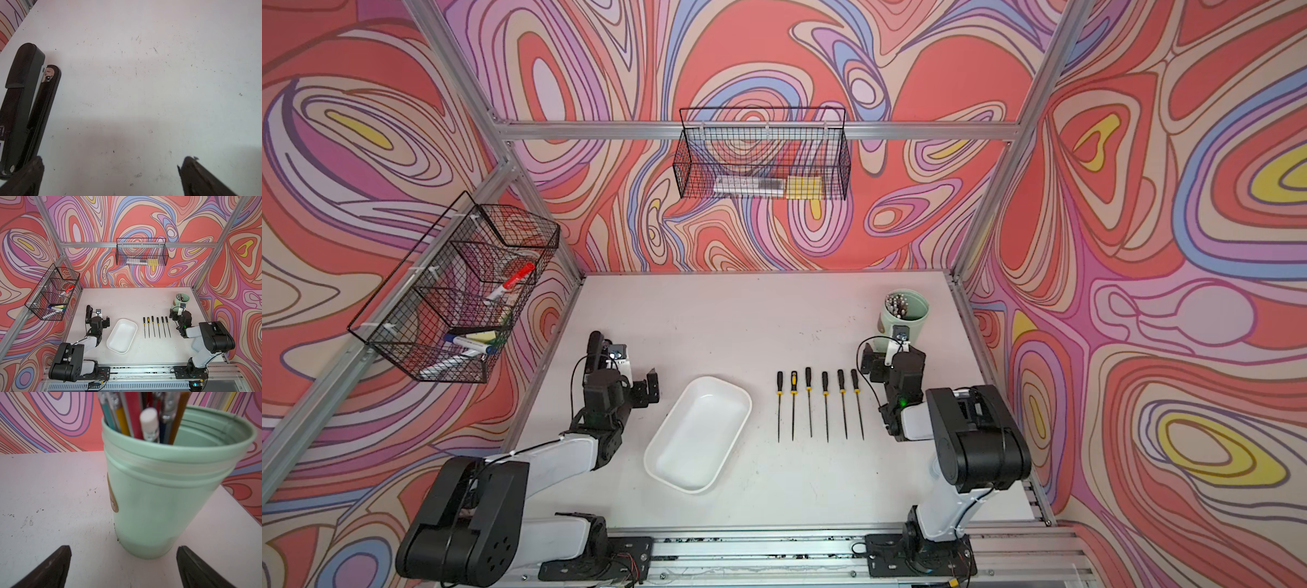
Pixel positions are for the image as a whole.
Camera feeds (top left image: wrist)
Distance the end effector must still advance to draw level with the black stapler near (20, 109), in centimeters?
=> 7.3 centimetres
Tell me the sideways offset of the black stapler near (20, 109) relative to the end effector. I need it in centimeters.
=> left by 10.4 centimetres
